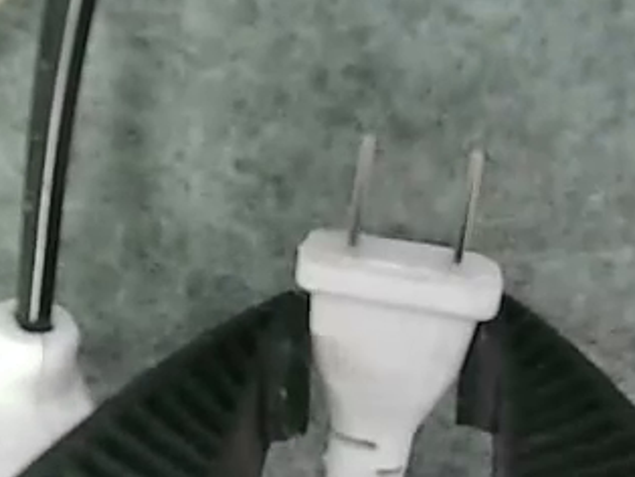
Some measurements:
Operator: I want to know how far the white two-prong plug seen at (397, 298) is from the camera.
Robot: 119 millimeters
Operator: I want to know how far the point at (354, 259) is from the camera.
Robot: 119 millimeters
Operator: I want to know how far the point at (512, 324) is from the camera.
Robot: 124 millimeters
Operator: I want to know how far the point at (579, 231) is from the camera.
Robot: 129 millimeters
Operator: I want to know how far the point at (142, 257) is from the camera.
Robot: 130 millimeters
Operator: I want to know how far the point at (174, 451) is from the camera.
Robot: 101 millimeters
